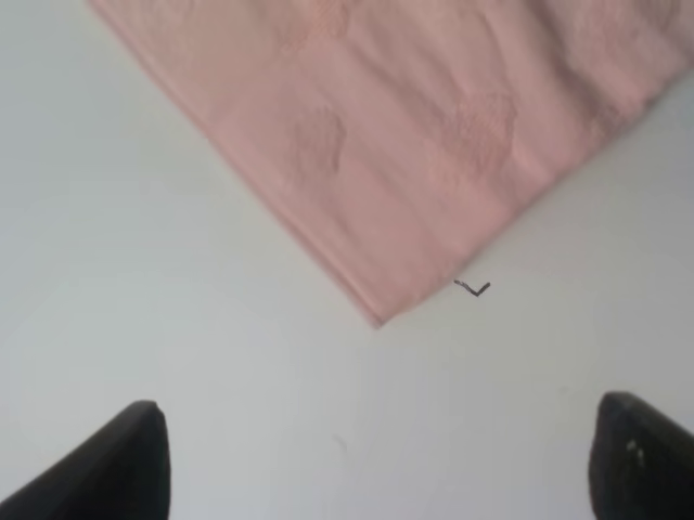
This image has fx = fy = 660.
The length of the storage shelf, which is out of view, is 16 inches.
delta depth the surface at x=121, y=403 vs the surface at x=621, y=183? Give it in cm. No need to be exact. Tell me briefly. Estimated 5 cm.
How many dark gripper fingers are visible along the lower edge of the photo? Two fingers
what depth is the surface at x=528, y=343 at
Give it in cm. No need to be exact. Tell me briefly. Roughly 28 cm from the viewpoint.
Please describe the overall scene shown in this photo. A pink cloth with a textured pattern lies on a pale, smooth surface, with one of its corners pointing towards the bottom of the view. A small dark check-shaped mark appears on the surface near that corner. Two dark, blurry gripper fingers intrude from the lower left and lower right.
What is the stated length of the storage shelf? 16 inches
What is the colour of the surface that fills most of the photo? The surface is white with a pale grey tint.
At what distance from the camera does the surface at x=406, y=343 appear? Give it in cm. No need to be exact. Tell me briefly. Roughly 29 cm.
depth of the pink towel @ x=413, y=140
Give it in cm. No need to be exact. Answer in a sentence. It's 27 cm away.
